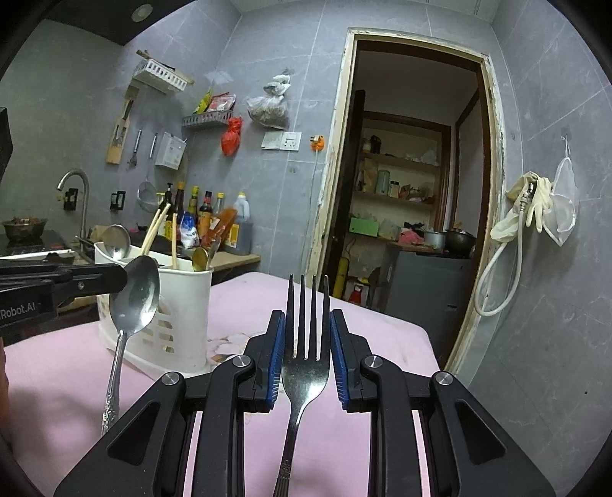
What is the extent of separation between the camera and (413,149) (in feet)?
6.328

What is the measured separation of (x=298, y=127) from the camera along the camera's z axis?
89.6 cm

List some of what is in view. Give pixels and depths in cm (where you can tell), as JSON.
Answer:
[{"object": "white plastic utensil caddy", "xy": [180, 306], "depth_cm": 18.5}, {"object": "faucet", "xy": [85, 198]}, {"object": "steel fork", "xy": [306, 374], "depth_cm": 10.6}]

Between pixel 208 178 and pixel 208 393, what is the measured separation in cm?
115.2

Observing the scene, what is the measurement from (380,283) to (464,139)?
138.2 centimetres

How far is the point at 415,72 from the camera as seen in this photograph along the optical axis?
1.271 meters

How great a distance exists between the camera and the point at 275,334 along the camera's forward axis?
0.319ft

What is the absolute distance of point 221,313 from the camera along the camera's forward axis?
392mm

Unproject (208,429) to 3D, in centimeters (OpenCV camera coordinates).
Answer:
(-2.6, 4.7, 4.7)

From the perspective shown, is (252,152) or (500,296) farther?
(252,152)

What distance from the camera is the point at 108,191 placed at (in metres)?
0.682

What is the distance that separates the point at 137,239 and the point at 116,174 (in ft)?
1.290

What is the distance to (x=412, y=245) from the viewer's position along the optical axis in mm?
1355

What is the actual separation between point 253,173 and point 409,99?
6.069 feet

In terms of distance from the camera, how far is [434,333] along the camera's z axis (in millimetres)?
1150

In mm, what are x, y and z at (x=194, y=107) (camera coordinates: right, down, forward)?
(-587, -800, 986)

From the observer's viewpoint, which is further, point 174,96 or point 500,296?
point 174,96

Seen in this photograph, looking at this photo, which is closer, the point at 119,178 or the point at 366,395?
the point at 366,395
